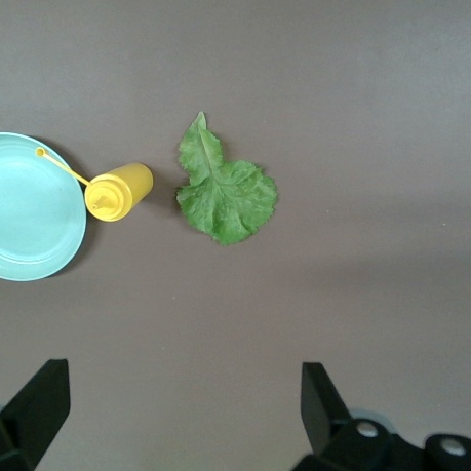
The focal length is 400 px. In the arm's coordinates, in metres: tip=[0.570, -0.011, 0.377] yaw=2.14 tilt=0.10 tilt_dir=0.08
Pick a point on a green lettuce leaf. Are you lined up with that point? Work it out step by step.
Green lettuce leaf: pixel (227, 201)
Going straight down, the gripper lands at: (217, 214)
Offset right in the picture ≈ 0.013 m
Offset up in the picture ≈ 0.017 m
Picture right, in the arm's axes = (cos(yaw), sin(yaw)) = (cos(2.14), sin(2.14)) = (-0.539, 0.842)
Picture up, in the arm's axes = (-sin(yaw), cos(yaw)) = (-0.842, -0.539)
Move = offset right × picture right + offset up × picture up = 0.013 × (-0.539, 0.842) + 0.017 × (-0.842, -0.539) = (-0.021, 0.002) m
Goal = tip + move = (0.570, -0.011) + (-0.021, 0.002) = (0.549, -0.009) m
Distance to move = √((-0.021)² + 0.002²) = 0.021 m
Lined up (within 0.02 m)? 0.021 ≥ 0.02, so no
